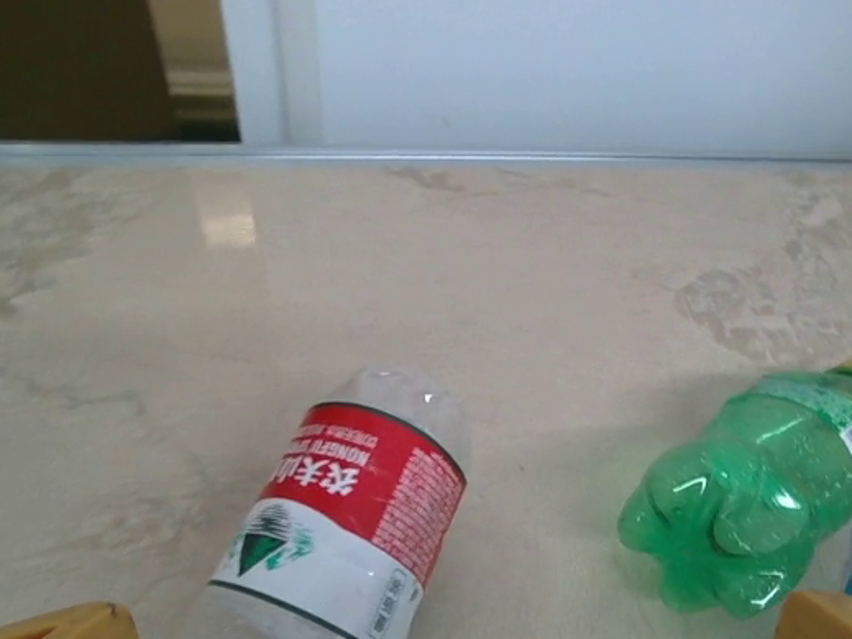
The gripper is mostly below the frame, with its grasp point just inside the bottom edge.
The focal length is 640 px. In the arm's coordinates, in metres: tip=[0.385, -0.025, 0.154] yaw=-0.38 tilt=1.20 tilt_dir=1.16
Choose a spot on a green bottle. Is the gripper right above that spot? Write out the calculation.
Green bottle: at (757, 510)
Spot straight below the gripper: below the picture
Offset right in the picture ≈ 0.106 m
Offset up in the picture ≈ 0.074 m
Picture right, in the arm's axes = (cos(yaw), sin(yaw)) = (cos(-0.38), sin(-0.38)) = (0.929, -0.371)
Picture up, in the arm's axes = (-sin(yaw), cos(yaw)) = (0.371, 0.929)
Move = offset right × picture right + offset up × picture up = 0.106 × (0.929, -0.371) + 0.074 × (0.371, 0.929) = (0.126, 0.029) m
New position = tip + move = (0.385, -0.025) + (0.126, 0.029) = (0.511, 0.004) m
Distance to move = √(0.126² + 0.029²) = 0.129 m
Lined up (within 0.02 m)? 0.129 ≥ 0.02, so no
